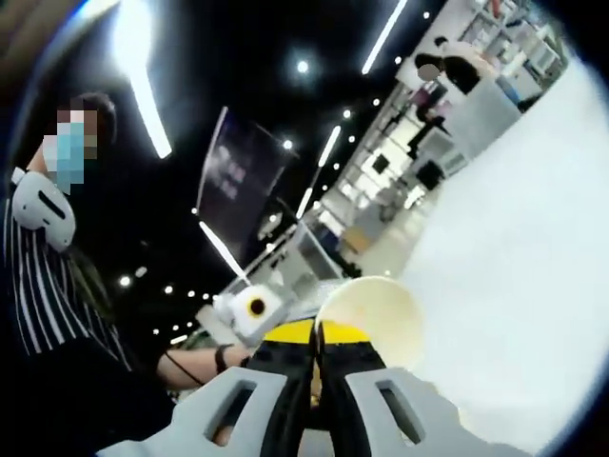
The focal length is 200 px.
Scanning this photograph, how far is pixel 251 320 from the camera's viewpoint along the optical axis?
22.1cm

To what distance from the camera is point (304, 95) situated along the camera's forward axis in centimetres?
281.6

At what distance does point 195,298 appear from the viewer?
457.7cm

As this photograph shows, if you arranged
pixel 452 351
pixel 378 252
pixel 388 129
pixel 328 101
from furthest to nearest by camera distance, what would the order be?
pixel 388 129, pixel 378 252, pixel 328 101, pixel 452 351

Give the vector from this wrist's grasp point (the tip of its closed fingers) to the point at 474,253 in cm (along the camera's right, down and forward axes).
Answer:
(38.2, -0.1, 25.5)

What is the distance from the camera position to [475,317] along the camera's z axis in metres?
0.252

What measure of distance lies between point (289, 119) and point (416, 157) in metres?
3.027

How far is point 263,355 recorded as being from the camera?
72 mm

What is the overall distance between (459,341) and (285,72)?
10.312ft

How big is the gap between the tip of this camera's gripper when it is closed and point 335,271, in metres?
0.500

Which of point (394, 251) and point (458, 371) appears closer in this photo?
point (458, 371)

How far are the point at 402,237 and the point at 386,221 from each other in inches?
60.87

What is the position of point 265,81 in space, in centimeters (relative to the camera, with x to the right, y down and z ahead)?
(-65.0, -199.4, 207.3)

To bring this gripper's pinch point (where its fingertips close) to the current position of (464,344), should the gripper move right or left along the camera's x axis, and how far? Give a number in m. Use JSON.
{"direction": "right", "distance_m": 0.240}

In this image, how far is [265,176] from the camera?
24.48 inches

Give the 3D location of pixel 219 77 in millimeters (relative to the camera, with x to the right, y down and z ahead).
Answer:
(-1062, -1713, 1560)

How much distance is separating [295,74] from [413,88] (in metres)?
3.128

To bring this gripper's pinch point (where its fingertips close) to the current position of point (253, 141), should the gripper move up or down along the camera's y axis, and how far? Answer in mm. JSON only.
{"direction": "up", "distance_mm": 346}

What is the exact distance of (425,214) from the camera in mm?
3503

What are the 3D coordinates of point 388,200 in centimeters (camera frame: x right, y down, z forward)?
(198.5, -84.8, 515.1)

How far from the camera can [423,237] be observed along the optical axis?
2.496 ft

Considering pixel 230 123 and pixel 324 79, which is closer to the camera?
pixel 230 123

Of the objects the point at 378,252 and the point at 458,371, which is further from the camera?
the point at 378,252

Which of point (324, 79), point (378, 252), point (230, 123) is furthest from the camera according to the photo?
point (378, 252)

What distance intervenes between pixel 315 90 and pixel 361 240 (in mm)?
3741

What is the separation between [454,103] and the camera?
197.9 cm

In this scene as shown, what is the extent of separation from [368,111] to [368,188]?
219.7cm
